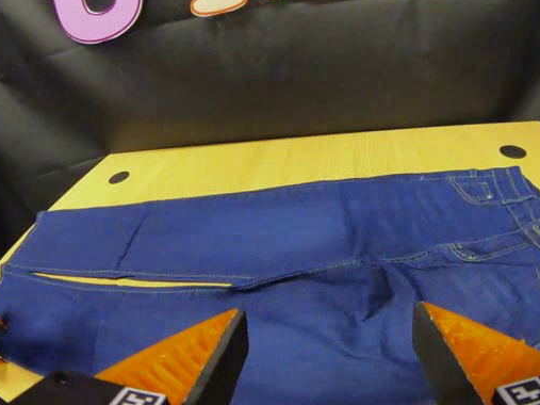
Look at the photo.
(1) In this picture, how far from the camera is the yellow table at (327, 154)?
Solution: 26.1 inches
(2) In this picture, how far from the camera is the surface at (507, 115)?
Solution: 25.8 inches
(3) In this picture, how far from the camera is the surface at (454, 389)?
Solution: 3.6 inches
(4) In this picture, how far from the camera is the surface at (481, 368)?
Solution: 3.5 inches
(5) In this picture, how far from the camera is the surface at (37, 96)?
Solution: 29.8 inches
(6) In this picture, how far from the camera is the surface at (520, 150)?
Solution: 20.9 inches
